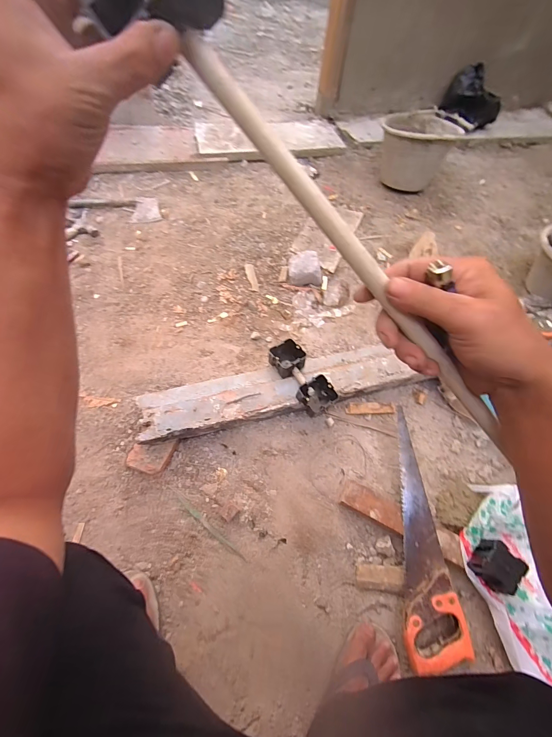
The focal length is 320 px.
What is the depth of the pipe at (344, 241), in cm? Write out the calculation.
Endpoints: (184, 35), (504, 453)
Real size ≈ 40.2 cm
Size in pixels = √((504 − 184)² + (453 − 35)²) = 526 px
Depth = focal length × real size ÷ size in pixels = 320 × 40.2 ÷ 526 = 24.5 cm
